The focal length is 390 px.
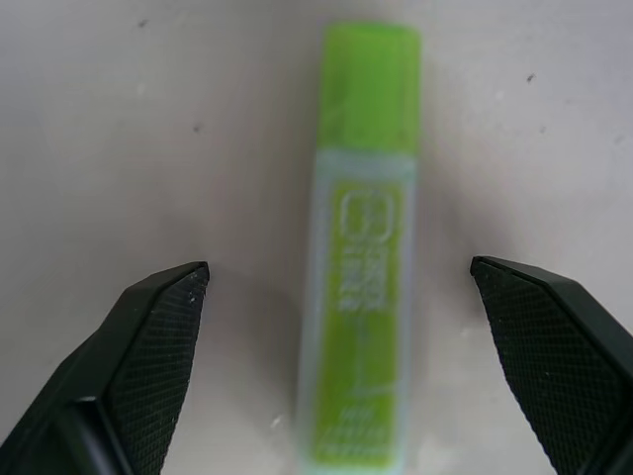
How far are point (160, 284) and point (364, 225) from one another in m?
0.045

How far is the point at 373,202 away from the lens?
0.290 ft

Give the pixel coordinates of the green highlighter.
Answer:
(361, 248)

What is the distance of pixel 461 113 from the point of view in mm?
108

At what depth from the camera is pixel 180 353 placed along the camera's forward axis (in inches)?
3.19

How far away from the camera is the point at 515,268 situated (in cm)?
8.4

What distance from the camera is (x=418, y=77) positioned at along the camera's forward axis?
0.346 ft

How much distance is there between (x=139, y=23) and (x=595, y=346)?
133 millimetres

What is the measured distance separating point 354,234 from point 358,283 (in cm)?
1.1

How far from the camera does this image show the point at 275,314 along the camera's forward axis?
10.2 centimetres

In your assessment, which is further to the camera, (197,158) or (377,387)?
(197,158)

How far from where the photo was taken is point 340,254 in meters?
0.088

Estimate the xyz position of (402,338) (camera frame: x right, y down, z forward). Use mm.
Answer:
(21, 24, 89)

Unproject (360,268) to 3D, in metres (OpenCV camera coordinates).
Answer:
(0.011, 0.008, 0.087)

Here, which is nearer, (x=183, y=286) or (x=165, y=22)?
(x=183, y=286)

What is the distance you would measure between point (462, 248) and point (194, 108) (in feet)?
0.274

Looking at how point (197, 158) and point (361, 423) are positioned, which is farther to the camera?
point (197, 158)

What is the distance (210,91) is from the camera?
0.108 meters
